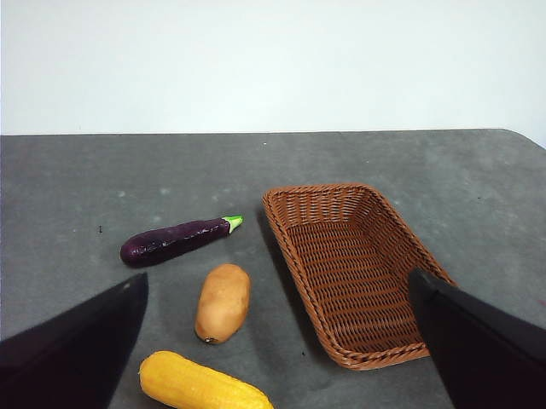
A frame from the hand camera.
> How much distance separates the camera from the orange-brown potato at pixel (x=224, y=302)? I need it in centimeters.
about 41.3 centimeters
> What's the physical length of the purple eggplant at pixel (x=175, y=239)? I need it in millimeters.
about 173 millimeters
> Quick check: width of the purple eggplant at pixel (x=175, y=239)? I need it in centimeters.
about 3.8 centimeters
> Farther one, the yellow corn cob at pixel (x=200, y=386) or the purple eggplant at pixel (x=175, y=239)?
the purple eggplant
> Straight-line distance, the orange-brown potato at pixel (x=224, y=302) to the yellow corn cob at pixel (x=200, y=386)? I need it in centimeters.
about 8.6 centimeters
